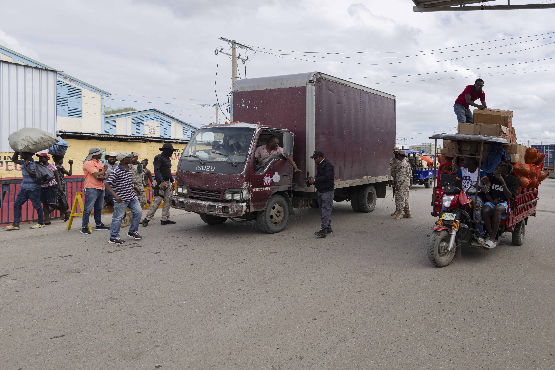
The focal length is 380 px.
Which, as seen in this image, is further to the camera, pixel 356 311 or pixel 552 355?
pixel 356 311

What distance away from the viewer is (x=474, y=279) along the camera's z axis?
5.01 m

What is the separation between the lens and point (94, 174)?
7539 millimetres

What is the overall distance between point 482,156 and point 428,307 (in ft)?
10.0

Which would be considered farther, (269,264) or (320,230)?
(320,230)

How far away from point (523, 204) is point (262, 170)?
4.58 meters

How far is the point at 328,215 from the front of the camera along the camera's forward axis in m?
7.62

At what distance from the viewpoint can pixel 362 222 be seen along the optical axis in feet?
30.3

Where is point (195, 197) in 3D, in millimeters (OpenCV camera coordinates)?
(-1621, 240, 7543)

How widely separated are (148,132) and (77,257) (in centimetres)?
3540

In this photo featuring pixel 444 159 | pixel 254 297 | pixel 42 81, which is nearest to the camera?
pixel 254 297

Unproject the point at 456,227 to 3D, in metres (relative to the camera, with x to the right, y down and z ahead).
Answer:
(2.57, 0.61, 5.48)

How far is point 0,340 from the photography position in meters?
3.27

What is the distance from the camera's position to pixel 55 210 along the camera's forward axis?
377 inches

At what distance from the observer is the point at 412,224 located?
29.8ft

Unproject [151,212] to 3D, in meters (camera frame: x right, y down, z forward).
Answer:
(-2.89, 0.63, 8.77)

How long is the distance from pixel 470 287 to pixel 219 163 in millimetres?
4677

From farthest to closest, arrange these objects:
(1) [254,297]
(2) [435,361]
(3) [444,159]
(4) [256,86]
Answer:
(4) [256,86] → (3) [444,159] → (1) [254,297] → (2) [435,361]

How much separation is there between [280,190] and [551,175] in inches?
1125

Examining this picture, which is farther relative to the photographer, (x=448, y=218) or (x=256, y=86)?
(x=256, y=86)

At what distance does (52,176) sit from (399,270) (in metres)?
7.40

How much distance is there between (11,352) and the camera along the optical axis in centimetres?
307

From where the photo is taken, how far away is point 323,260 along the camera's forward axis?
5852mm
